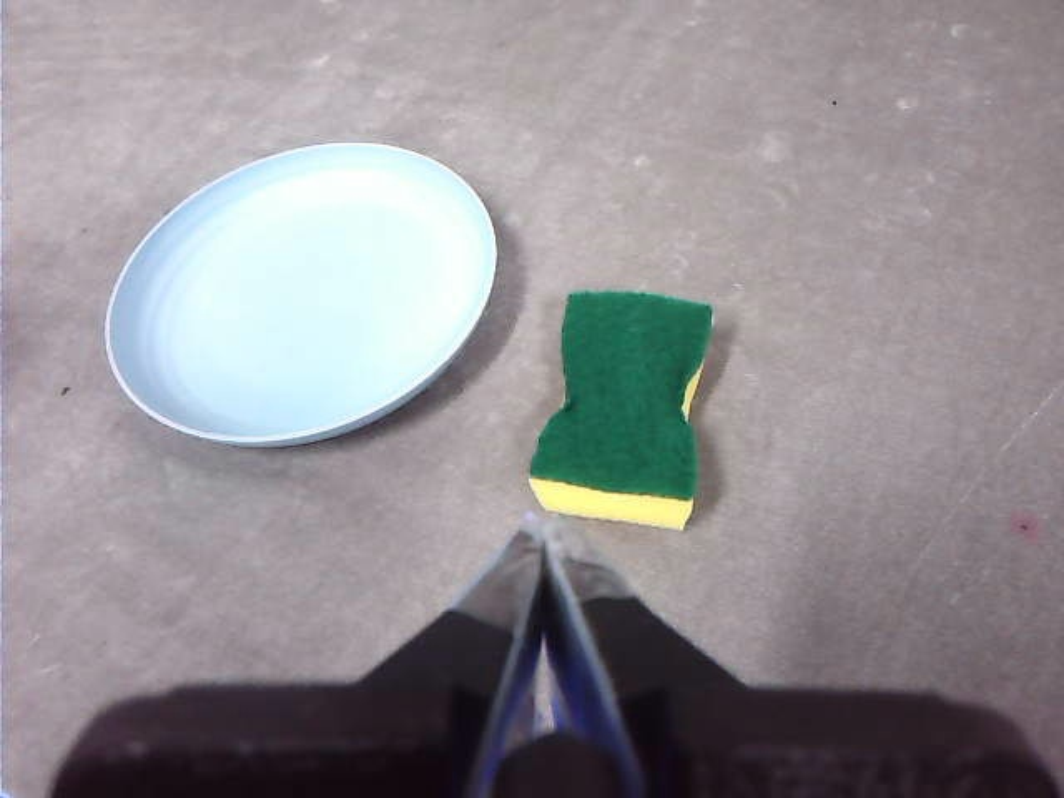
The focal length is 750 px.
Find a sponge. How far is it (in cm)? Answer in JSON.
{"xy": [615, 458], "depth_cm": 29.9}
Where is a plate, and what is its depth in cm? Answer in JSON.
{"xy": [316, 283], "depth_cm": 40.4}
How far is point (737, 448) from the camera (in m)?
0.333
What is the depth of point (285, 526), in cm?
33.5
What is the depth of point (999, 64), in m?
0.454
